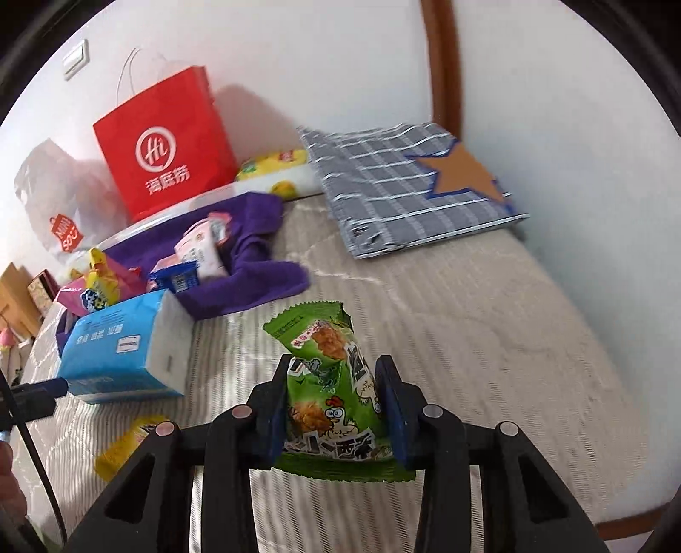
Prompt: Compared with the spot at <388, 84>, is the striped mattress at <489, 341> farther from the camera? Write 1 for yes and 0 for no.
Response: 0

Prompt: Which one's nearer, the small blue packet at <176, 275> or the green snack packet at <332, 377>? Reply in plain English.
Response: The green snack packet is nearer.

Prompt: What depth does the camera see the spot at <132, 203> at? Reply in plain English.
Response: It's about 37.5 cm away.

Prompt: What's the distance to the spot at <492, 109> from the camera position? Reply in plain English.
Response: The depth is 32.9 cm.

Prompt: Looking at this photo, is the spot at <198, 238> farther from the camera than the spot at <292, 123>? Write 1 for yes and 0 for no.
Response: 0

